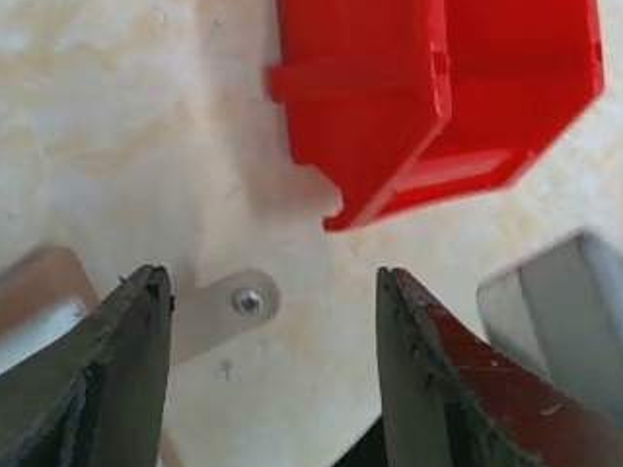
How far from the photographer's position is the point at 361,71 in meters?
0.284

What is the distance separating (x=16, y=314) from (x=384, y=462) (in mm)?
118

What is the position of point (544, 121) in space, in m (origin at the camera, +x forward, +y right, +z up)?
(0.360, 0.098, 0.048)

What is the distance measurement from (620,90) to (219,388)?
0.361 meters

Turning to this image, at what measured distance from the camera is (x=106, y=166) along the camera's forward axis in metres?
0.269

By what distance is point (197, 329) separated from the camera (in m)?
0.299

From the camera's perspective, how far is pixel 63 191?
258 mm

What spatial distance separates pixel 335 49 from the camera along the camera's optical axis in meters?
0.299

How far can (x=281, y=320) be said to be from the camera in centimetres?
33.0

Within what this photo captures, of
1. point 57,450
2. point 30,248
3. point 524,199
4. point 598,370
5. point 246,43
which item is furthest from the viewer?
point 524,199

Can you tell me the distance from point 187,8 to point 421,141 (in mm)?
94

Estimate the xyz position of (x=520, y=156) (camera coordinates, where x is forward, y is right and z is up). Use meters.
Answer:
(0.367, 0.090, 0.034)

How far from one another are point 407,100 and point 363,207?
0.044m

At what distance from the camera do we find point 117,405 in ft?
0.316

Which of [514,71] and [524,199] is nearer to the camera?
[514,71]

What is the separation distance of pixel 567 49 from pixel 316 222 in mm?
128

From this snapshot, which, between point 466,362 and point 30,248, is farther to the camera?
point 30,248

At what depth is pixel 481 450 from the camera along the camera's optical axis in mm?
79

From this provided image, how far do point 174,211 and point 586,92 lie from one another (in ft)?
0.586

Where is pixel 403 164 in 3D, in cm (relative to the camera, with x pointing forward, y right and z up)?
(28.4, 3.1, 2.4)

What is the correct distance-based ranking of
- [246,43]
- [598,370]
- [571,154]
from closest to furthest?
[598,370], [246,43], [571,154]

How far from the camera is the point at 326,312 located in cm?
34.8

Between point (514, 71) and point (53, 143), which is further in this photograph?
point (514, 71)
